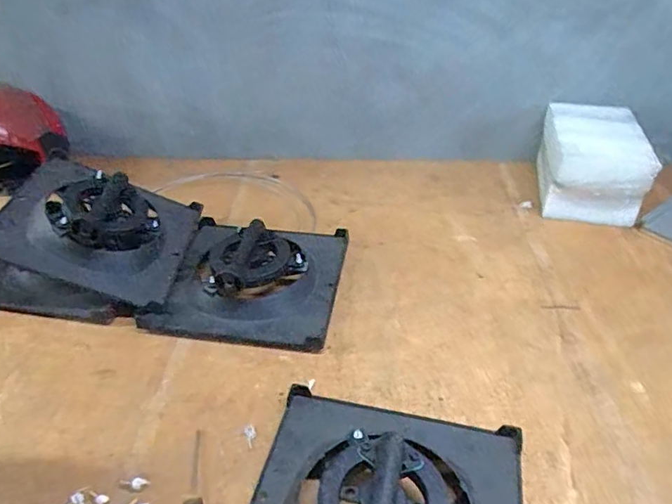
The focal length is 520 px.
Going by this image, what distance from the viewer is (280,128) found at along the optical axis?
1398 mm

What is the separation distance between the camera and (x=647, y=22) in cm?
107.1

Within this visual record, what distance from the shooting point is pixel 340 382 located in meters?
0.754

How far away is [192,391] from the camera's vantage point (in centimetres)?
73.5

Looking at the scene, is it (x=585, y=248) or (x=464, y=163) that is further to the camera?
(x=464, y=163)

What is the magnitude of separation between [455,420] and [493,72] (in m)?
0.817

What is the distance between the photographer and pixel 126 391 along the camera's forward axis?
73.5 cm

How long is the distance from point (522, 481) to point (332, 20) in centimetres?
94.8

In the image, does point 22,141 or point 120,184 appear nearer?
point 120,184

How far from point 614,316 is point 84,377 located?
2.704ft

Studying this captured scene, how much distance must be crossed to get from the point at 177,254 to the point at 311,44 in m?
0.591

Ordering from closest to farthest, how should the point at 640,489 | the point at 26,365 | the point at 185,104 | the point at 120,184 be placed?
the point at 640,489 < the point at 26,365 < the point at 120,184 < the point at 185,104

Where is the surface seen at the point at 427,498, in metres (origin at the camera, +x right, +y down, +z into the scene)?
(0.096, 0.259, 0.555)

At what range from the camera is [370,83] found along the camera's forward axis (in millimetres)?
1238

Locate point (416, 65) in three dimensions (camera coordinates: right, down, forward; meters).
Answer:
(0.183, -0.425, 1.194)

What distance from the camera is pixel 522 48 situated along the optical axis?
1.145 meters

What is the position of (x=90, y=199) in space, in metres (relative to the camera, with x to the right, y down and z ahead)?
(-0.420, -0.089, 0.887)

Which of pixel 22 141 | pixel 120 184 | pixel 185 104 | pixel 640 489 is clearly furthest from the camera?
pixel 185 104

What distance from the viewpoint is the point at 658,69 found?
1.120 metres

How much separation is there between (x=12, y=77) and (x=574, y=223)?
1531 mm

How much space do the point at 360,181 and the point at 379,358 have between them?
1.845 ft

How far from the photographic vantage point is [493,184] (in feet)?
3.968

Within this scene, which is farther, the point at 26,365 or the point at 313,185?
the point at 313,185
